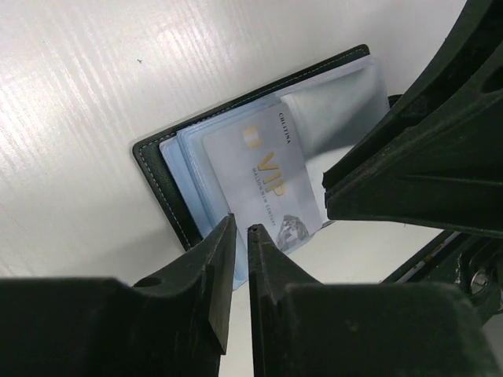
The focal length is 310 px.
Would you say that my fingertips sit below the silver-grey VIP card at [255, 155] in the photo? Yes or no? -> Yes
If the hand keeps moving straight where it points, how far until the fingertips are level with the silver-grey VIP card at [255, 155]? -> 1.8 in
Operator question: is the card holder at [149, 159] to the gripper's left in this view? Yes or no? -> Yes
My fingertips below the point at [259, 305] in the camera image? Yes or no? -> No
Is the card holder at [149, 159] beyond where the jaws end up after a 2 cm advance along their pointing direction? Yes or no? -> Yes
